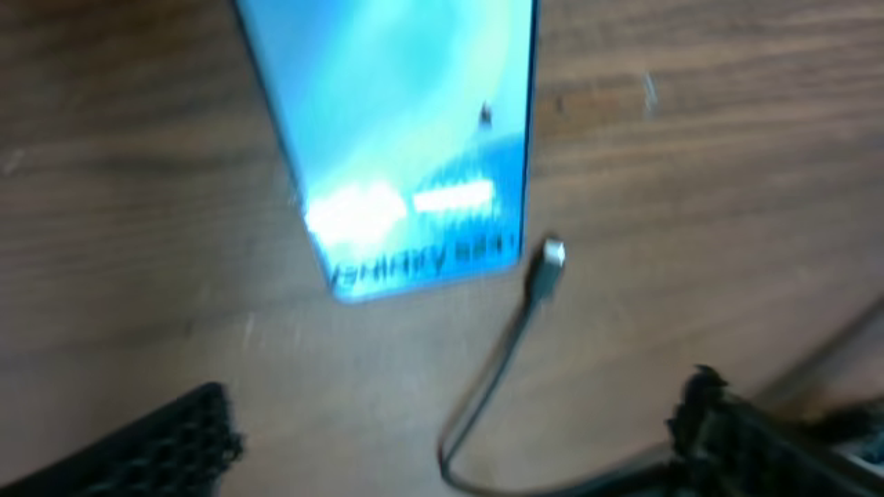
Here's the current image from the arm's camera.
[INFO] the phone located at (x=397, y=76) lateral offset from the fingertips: 1 cm to the left
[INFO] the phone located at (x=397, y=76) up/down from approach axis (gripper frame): 6 cm up
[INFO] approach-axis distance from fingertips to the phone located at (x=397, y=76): 6 cm
